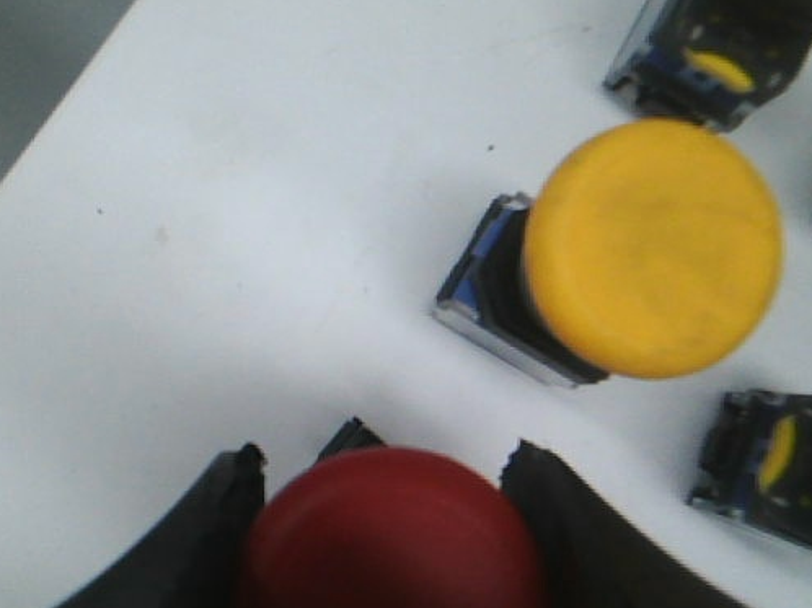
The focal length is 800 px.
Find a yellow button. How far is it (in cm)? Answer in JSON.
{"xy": [653, 235], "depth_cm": 11.6}
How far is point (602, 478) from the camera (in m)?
0.19
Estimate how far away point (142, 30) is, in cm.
18.6
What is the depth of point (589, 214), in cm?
11.5
